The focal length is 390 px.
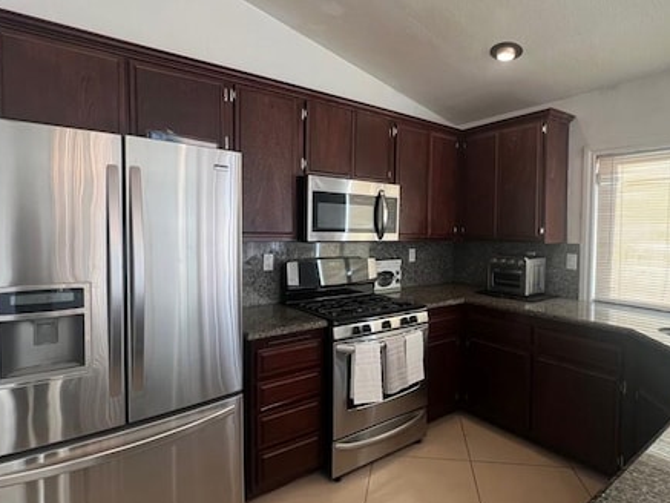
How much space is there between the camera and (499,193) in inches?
119

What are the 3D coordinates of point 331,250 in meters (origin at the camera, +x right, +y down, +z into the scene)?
(0.00, -0.01, 3.00)

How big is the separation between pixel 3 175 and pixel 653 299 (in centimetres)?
350

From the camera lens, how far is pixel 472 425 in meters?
2.85

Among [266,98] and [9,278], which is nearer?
[9,278]

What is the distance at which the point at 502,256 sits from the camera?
305 cm

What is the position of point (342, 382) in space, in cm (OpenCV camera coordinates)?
(6, 75, 224)

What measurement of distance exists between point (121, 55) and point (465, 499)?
288cm

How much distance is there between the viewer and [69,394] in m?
1.47

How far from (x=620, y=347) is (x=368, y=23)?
8.11ft

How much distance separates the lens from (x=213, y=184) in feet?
5.65

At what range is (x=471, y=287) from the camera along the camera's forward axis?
3412 millimetres

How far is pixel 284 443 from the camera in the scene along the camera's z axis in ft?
7.14

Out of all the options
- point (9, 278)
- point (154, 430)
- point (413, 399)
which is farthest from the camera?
point (413, 399)

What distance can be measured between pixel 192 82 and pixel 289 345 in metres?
1.50

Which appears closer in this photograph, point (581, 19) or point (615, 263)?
point (581, 19)

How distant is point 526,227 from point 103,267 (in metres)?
2.67

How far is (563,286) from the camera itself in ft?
9.47

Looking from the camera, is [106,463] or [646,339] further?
[646,339]

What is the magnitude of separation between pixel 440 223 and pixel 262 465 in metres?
2.19

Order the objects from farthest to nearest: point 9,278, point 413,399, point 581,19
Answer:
point 413,399 > point 581,19 > point 9,278

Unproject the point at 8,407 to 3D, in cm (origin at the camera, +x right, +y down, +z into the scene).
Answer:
(-105, 51, 138)

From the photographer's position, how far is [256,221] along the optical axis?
2.37m
